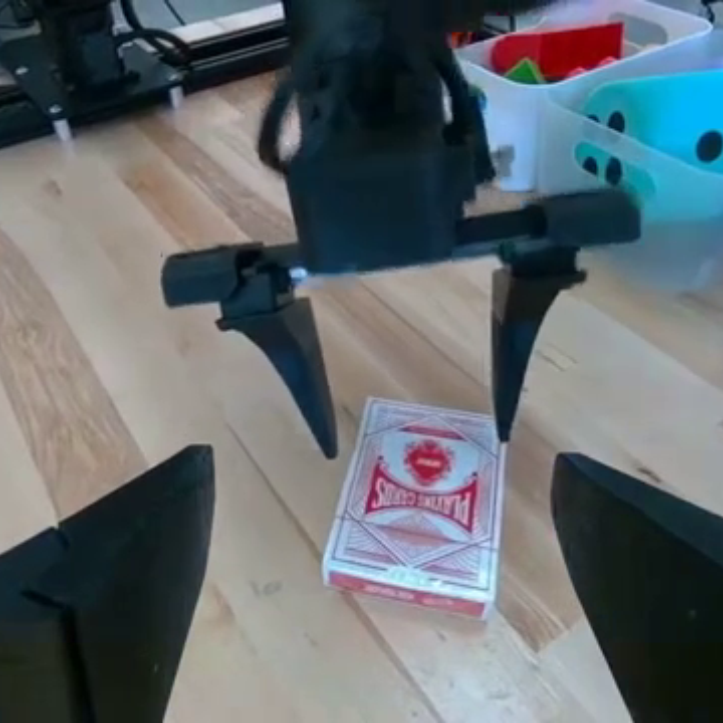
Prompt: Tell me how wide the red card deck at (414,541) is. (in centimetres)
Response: Roughly 6.5 cm.

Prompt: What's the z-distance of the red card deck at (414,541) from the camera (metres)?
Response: Roughly 0.261 m.

